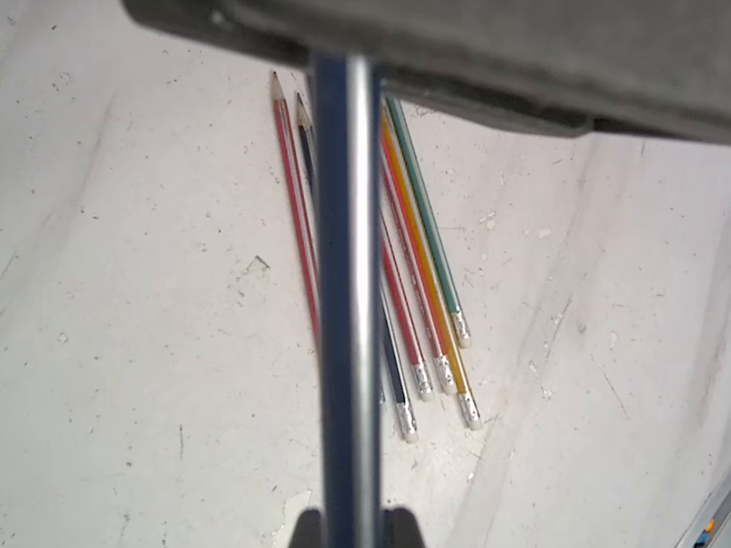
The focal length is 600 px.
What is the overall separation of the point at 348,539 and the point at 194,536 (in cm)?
23.4

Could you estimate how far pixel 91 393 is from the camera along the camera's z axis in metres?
0.270

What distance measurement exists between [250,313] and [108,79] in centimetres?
12.6

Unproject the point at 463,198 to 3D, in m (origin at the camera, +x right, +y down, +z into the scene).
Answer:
(0.055, -0.042, 0.340)

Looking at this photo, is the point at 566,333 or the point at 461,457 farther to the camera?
the point at 566,333

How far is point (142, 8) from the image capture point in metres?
0.063

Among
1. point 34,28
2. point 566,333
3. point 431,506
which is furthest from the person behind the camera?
point 566,333

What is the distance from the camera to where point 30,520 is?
0.853 feet

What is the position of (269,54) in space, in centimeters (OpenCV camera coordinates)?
(-1.2, -2.6, 7.2)

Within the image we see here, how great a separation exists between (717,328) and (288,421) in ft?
0.939

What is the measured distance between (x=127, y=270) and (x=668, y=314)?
32.1cm

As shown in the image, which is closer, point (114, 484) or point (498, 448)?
point (114, 484)

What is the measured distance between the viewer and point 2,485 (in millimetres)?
257

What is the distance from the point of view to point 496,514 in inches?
13.11

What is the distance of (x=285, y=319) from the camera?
30.1cm

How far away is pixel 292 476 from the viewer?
0.298m

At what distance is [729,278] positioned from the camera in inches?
15.96

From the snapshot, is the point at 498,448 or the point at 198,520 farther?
the point at 498,448

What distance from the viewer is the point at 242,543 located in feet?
0.946

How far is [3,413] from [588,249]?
0.316m

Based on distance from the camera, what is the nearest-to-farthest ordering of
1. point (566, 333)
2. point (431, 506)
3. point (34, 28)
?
point (34, 28) < point (431, 506) < point (566, 333)

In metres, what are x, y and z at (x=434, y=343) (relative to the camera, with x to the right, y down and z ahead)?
(0.036, 0.033, 0.323)

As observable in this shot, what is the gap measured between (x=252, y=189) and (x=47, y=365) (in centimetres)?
11.7
